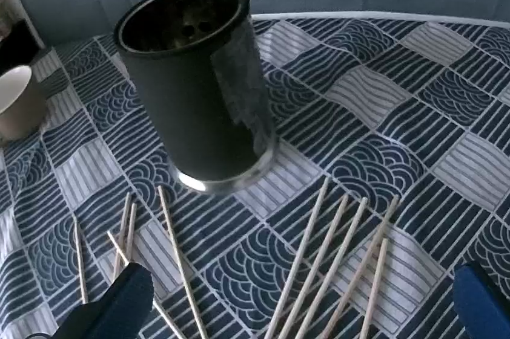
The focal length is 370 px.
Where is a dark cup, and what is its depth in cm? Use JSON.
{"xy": [220, 83], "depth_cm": 26.2}
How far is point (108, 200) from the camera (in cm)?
35.7
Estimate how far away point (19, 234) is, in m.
0.333
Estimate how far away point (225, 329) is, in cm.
27.6
